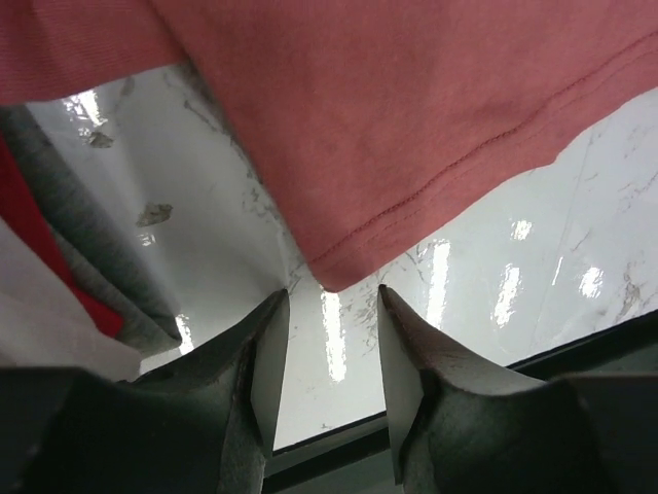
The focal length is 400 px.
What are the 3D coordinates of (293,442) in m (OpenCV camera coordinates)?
(-0.021, 0.097, 0.202)

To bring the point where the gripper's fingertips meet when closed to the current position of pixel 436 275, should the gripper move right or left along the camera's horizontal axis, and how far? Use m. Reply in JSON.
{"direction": "right", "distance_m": 0.045}

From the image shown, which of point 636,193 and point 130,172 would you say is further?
point 636,193

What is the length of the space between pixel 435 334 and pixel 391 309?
0.074ft

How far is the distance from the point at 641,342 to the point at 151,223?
1.058ft

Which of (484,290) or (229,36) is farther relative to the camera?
(484,290)

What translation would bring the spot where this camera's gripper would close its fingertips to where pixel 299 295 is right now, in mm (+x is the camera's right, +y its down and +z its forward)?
(-12, -1, 5)

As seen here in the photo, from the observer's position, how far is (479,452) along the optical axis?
0.052 m

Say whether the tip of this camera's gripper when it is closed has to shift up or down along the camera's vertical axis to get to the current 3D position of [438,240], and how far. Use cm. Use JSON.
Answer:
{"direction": "up", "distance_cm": 2.2}

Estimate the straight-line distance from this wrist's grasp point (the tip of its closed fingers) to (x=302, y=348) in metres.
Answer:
0.033

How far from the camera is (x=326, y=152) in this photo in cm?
12.6

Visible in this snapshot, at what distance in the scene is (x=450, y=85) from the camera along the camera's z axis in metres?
0.129

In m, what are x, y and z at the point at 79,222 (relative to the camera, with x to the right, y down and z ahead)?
(-0.069, -0.007, 0.107)

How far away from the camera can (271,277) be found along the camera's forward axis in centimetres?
14.5

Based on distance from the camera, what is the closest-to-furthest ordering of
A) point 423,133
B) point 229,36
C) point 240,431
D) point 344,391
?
point 240,431, point 229,36, point 423,133, point 344,391

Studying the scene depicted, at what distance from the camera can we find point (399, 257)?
6.37 inches

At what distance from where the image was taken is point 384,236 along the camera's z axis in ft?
0.485

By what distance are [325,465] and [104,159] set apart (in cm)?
19.5

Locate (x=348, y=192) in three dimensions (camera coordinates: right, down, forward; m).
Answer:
(0.004, -0.019, 0.136)

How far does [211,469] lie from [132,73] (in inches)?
3.42

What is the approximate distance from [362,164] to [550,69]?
0.073 metres

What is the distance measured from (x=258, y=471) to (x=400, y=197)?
0.095m

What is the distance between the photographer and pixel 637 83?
5.97 inches

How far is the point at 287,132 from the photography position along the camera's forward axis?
117 millimetres

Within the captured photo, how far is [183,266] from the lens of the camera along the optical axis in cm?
13.1

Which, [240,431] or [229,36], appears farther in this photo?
[229,36]

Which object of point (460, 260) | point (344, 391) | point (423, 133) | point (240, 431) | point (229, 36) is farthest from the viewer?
point (344, 391)
